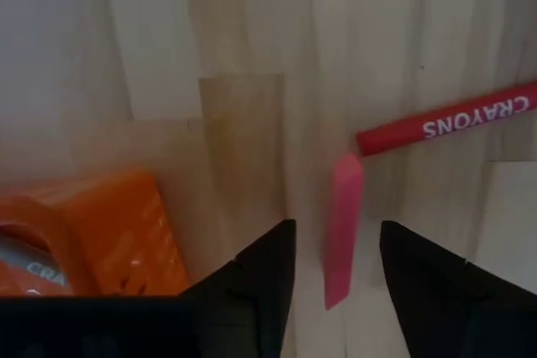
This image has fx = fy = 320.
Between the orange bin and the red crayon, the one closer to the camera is the orange bin.
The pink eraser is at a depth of 11.5 cm.
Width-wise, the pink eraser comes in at 1.0 cm.
